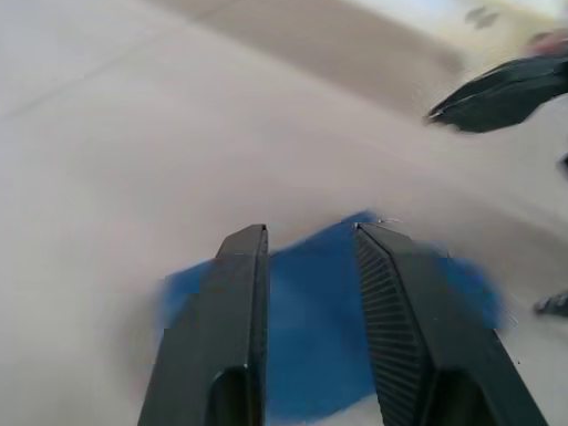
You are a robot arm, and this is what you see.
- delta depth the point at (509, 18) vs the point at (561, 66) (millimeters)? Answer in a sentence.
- Along the depth axis, the point at (509, 18) lies beyond the point at (561, 66) by 129 millimeters.
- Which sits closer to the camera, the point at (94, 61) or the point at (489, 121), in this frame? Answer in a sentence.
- Comparing the point at (94, 61) and the point at (489, 121), the smaller distance from the camera belongs to the point at (489, 121).
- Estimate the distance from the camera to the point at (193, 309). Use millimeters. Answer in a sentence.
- The distance from the camera to the point at (193, 309) is 66 millimeters.
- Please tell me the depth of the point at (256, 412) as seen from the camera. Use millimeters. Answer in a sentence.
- The point at (256, 412) has a depth from the camera of 61 millimeters.
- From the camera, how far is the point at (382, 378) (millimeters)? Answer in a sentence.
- The point at (382, 378) sits 76 millimeters from the camera.
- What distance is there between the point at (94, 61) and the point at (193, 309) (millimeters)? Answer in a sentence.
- In the real scene, the point at (94, 61) and the point at (193, 309) are separated by 287 millimeters, point to point.
